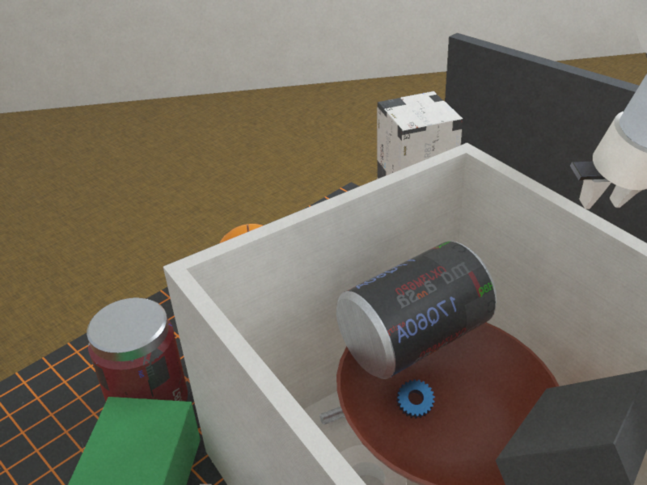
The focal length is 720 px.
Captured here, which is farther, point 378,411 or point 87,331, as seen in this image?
point 87,331

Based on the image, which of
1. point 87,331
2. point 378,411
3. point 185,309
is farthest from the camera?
point 87,331

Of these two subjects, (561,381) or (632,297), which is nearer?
(632,297)

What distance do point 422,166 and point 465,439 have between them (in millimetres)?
232

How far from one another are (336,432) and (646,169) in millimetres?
384

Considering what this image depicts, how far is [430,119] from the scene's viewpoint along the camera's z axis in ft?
2.416

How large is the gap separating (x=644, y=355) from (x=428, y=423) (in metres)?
0.175

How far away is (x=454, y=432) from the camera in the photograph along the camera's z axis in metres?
0.574

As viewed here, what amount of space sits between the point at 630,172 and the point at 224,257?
1.318 feet

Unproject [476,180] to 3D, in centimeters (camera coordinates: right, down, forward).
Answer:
(13.8, -5.6, 64.3)

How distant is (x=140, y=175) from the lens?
9.225 feet

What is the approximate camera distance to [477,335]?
62.4cm

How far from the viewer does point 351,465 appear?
0.617 m

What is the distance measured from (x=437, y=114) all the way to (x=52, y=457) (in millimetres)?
503

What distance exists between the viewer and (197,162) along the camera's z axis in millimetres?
2867

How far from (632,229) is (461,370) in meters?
0.490

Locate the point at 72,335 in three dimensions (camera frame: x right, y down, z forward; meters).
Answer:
(-0.735, 0.274, 2.097)

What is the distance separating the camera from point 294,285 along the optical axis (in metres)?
0.600

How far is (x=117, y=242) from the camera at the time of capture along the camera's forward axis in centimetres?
246.0

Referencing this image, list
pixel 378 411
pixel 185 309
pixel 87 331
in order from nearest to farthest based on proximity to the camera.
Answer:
pixel 185 309 → pixel 378 411 → pixel 87 331

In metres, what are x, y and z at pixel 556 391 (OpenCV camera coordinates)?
(0.172, 0.111, 0.531)

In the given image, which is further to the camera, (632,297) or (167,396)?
(167,396)

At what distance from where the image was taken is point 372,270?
648 millimetres
